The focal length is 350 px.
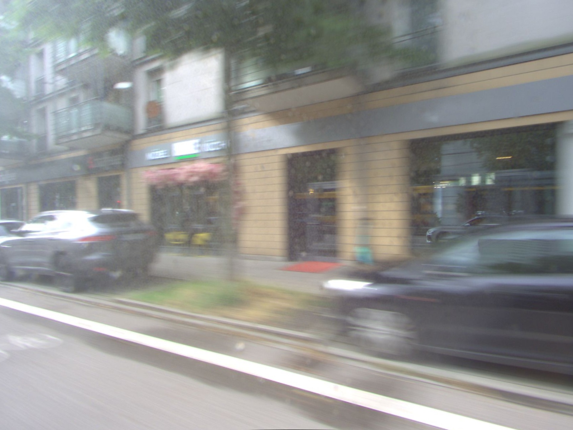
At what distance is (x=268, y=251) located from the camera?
10394 millimetres

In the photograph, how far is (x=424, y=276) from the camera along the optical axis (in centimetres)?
352

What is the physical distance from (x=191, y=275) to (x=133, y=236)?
1.56 m

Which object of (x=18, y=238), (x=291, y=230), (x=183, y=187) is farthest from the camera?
(x=183, y=187)

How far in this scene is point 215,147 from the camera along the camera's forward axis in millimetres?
11427

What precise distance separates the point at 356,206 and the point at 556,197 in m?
4.18

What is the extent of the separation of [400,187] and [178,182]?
7.96 metres

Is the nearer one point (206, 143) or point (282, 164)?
point (282, 164)

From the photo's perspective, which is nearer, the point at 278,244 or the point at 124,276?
the point at 124,276

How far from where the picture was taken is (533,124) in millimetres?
6895

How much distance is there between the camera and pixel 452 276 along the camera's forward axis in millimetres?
3220

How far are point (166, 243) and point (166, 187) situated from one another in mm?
2121

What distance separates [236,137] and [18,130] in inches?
623

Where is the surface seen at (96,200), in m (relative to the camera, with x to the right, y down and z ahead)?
(-8.18, -0.58, 15.30)

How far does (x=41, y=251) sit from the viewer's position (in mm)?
7711

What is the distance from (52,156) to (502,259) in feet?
63.8

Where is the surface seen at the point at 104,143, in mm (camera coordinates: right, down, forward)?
(-7429, -2807, 14546)

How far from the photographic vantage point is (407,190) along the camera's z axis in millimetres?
8532

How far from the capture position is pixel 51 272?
7571mm

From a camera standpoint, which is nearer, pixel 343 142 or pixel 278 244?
pixel 343 142

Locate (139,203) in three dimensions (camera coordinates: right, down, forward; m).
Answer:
(-5.69, -0.43, 13.68)

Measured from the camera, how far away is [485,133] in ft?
25.2

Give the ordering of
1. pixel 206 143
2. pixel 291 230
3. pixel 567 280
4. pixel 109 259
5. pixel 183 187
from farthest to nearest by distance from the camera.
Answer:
pixel 183 187
pixel 206 143
pixel 291 230
pixel 109 259
pixel 567 280
